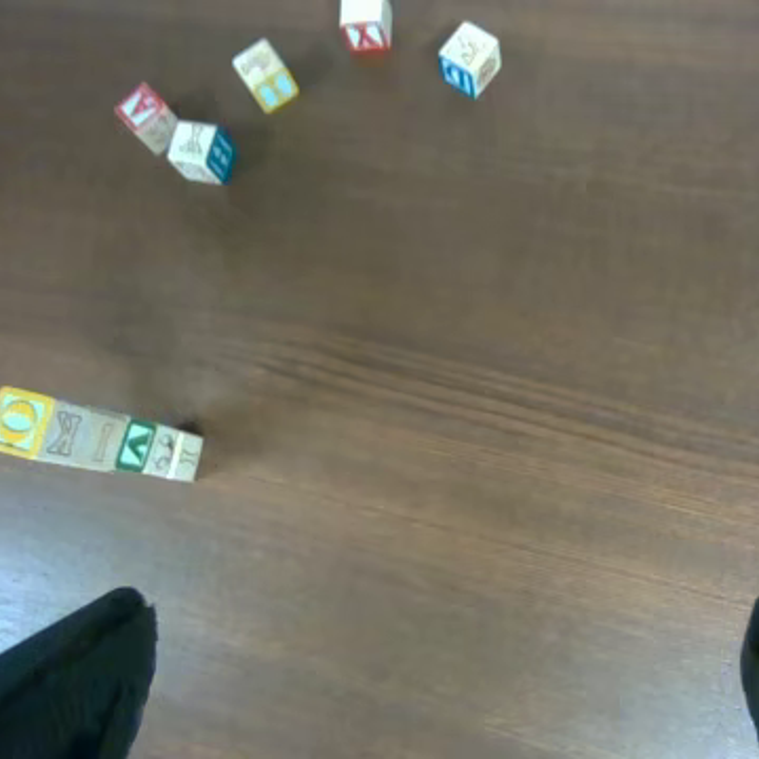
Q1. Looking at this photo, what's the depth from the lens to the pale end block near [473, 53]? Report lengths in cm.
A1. about 46.8 cm

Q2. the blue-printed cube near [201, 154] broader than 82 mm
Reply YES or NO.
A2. NO

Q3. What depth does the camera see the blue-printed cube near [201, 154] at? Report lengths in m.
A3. about 0.478 m

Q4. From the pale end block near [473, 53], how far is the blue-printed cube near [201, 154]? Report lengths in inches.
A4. about 7.9 in

